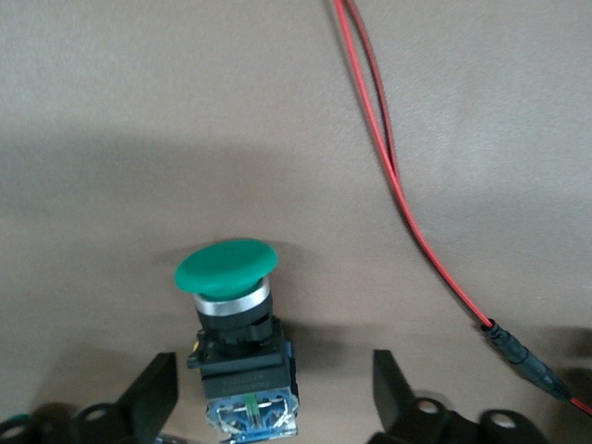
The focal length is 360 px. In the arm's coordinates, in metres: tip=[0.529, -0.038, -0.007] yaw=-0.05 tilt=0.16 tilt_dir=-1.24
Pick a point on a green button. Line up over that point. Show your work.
Green button: pixel (233, 319)
Going straight down, the gripper lands at: (276, 361)
Offset right in the picture ≈ -0.015 m
Offset up in the picture ≈ 0.034 m
Picture right, in the arm's axes = (cos(yaw), sin(yaw)) = (cos(-0.05), sin(-0.05)) = (0.999, -0.050)
Picture up, in the arm's axes = (-sin(yaw), cos(yaw)) = (0.050, 0.999)
Move = offset right * picture right + offset up * picture up = -0.015 * (0.999, -0.050) + 0.034 * (0.050, 0.999) = (-0.013, 0.035) m
Target = tip + move = (0.529, -0.038) + (-0.013, 0.035) = (0.516, -0.003) m
Distance to move = sqrt((-0.013)^2 + 0.035^2) = 0.037 m
Lined up before moving (within 0.02 m)? 0.037 >= 0.02, so no
